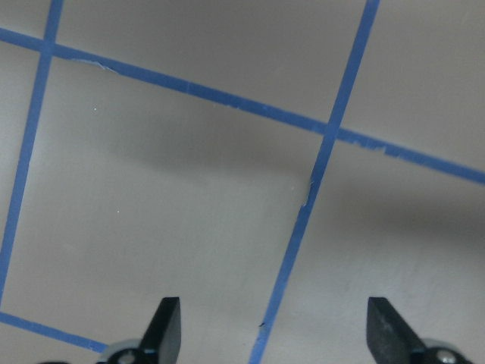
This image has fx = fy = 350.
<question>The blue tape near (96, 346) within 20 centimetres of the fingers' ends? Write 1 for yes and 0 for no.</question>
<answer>0</answer>
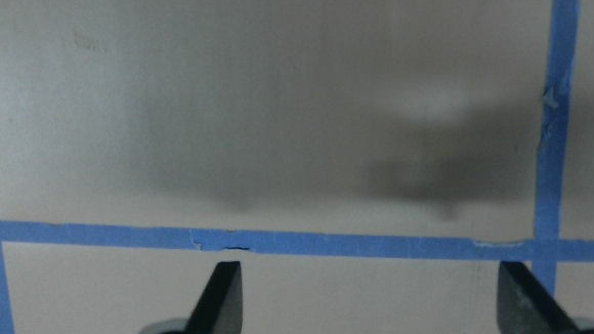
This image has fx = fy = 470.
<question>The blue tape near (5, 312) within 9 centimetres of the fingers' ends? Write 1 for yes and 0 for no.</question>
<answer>0</answer>
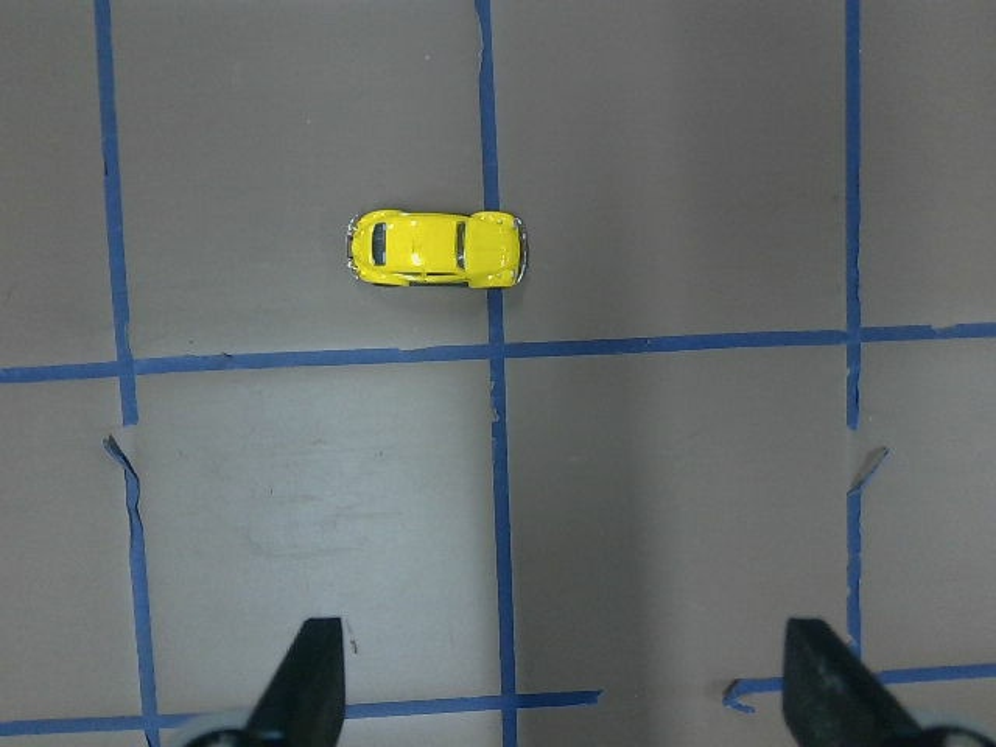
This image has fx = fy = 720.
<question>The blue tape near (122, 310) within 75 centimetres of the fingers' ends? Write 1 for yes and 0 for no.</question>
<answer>1</answer>
